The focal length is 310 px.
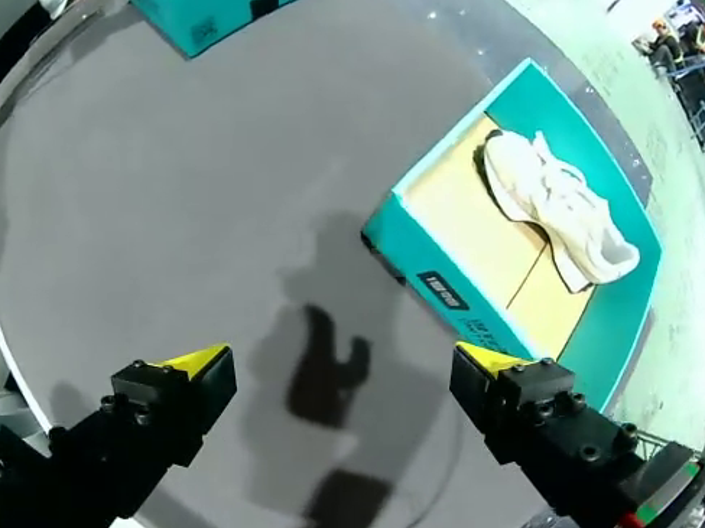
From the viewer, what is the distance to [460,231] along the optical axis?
1.249 ft

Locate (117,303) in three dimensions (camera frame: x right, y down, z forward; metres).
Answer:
(-0.310, 0.060, 0.318)

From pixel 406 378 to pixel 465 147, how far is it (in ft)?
1.06

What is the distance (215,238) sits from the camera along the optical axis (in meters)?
0.35

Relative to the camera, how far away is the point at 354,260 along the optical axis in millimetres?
366

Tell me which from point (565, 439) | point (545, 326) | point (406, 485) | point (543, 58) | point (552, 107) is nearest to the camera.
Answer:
point (565, 439)

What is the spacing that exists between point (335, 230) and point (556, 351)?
0.38 meters

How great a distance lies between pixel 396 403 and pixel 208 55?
584 mm

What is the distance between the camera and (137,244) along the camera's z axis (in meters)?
0.33

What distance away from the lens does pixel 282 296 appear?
0.35 metres

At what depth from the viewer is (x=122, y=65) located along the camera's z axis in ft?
1.14

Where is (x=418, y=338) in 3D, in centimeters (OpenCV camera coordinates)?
(8.1, 9.2, 36.5)

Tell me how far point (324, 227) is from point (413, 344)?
18.0 centimetres

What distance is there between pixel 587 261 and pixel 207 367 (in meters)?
0.43

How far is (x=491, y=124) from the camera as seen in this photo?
0.41m

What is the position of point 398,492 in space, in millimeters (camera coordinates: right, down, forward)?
(66, 324, 339)

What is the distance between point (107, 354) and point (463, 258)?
499mm

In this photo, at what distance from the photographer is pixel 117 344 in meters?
0.31

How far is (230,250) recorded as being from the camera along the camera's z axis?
1.140 feet

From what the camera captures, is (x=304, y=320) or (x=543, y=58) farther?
(x=543, y=58)

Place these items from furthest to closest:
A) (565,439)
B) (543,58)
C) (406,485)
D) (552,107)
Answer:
(543,58)
(406,485)
(552,107)
(565,439)

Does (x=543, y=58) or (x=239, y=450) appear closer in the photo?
(x=239, y=450)

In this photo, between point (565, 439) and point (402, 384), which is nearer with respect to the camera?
point (565, 439)
